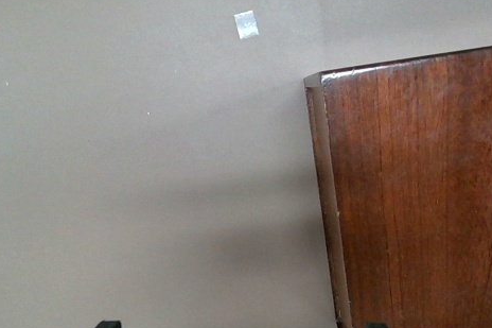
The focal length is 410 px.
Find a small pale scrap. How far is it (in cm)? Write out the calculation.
Pixel: (246, 22)
Opposite edges: (243, 13), (249, 38)
Span in the image = √((249 - 243)² + (38 - 13)²) = 26 px
Actual span ≈ 3.0 cm
Depth = focal length × actual span / span in the image = 410 × 3.0 / 26 = 47.3 cm
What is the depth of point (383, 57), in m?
0.509
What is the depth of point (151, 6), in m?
0.498
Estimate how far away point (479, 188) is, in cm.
32.9
